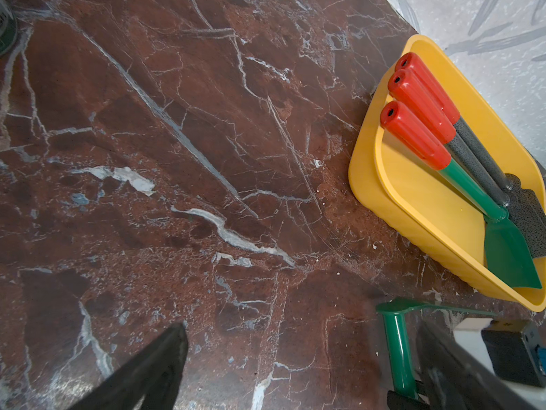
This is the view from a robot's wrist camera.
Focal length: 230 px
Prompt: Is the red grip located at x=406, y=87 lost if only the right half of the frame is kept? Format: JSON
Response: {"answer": "no"}

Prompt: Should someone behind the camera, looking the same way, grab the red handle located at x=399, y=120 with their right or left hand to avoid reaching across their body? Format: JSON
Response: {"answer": "right"}

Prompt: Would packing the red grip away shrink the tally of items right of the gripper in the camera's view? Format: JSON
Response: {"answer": "yes"}

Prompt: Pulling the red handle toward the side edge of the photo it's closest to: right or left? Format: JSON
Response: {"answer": "right"}

